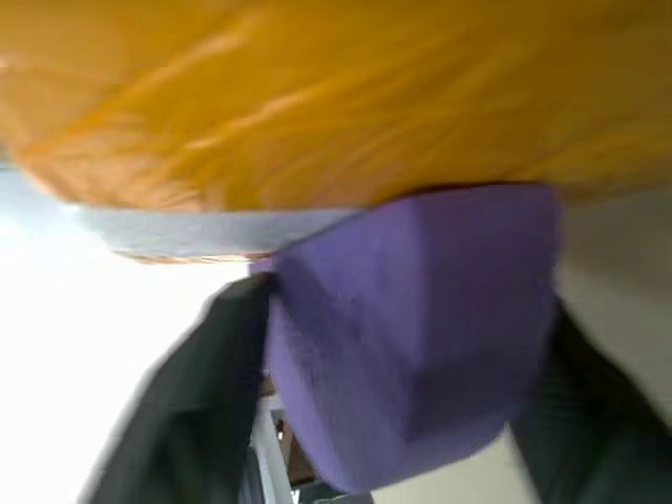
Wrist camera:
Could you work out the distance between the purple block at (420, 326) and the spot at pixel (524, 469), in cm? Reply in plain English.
Approximately 3.9 cm.
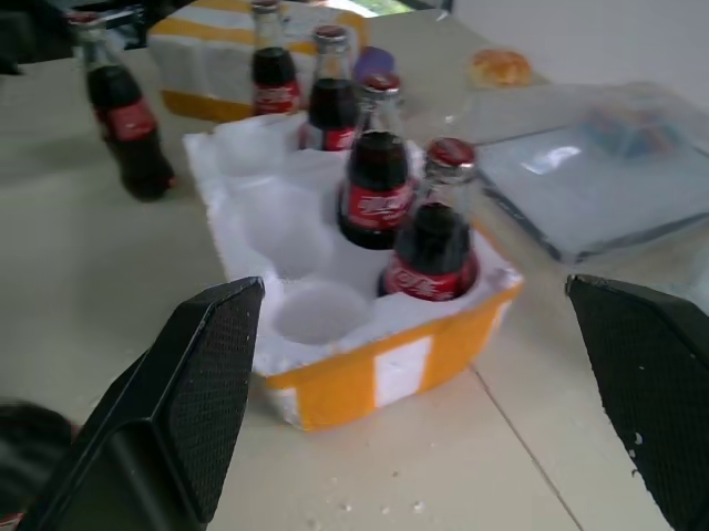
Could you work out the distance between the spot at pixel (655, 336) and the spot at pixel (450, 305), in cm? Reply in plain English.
Approximately 20.0 cm.
